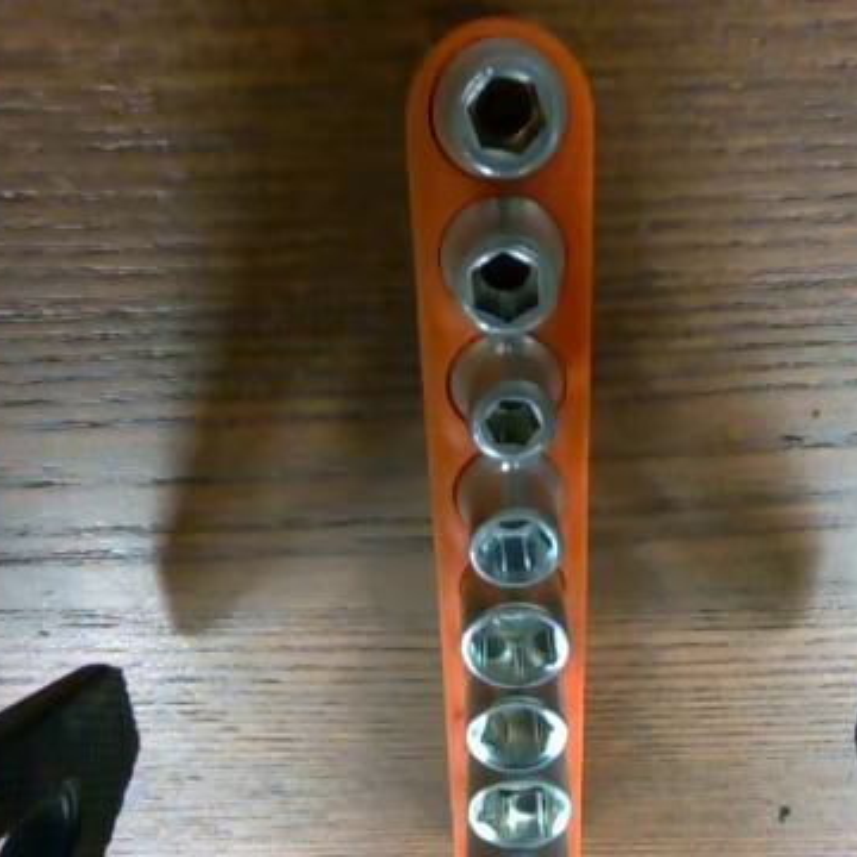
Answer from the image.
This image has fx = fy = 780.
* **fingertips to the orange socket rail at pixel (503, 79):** 7.1 cm
